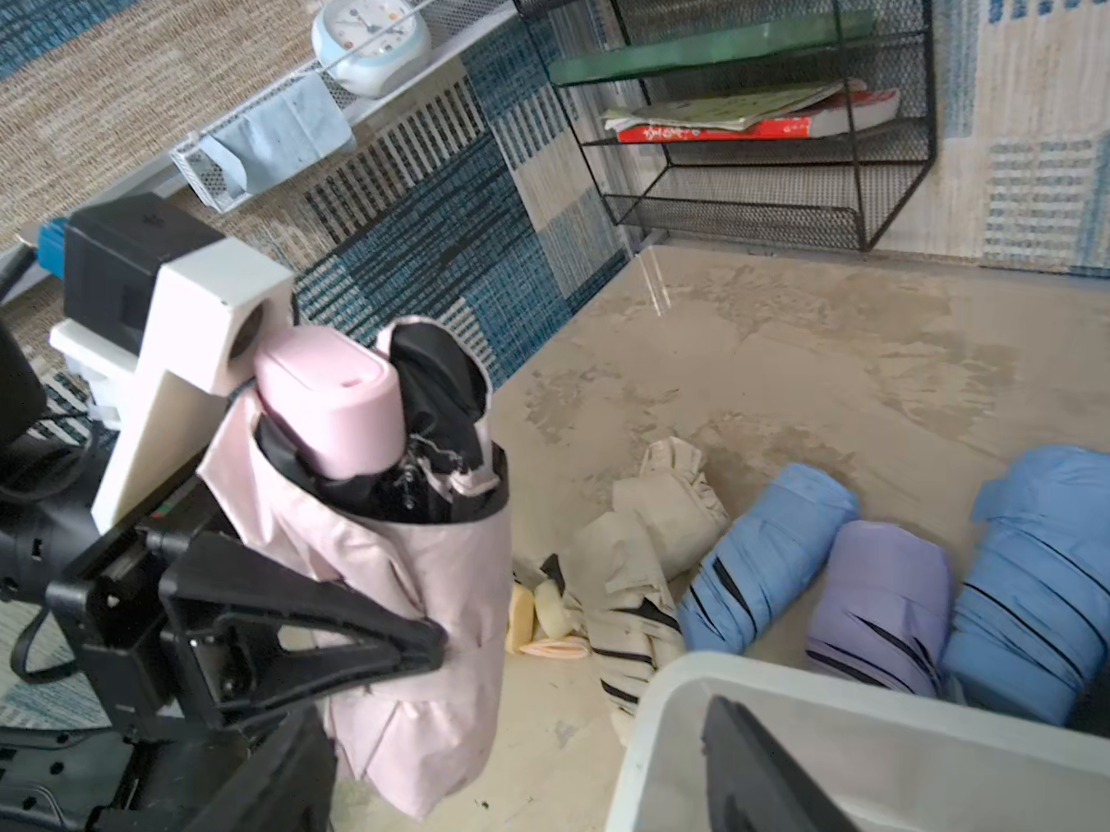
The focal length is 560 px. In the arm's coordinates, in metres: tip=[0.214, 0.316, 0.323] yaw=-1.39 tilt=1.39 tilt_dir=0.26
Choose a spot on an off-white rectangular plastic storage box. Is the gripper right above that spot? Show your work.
Off-white rectangular plastic storage box: at (1098, 829)
Spot straight below the gripper: below the image
Error right in the image ~ 0.143 m
Error up in the image ~ 0.036 m
Image right, in the arm's axes = (cos(yaw), sin(yaw)) = (cos(-1.39), sin(-1.39)) = (0.180, -0.984)
Image up, in the arm's axes = (-sin(yaw), cos(yaw)) = (0.984, 0.180)
Move = error right * image right + error up * image up = 0.143 * (0.180, -0.984) + 0.036 * (0.984, 0.180) = (0.061, -0.134) m
Goal = tip + move = (0.214, 0.316) + (0.061, -0.134) = (0.275, 0.182) m
Distance to move = sqrt(0.061**2 + (-0.134)**2) = 0.147 m
Lined up (within 0.02 m)? 0.147 >= 0.02, so no
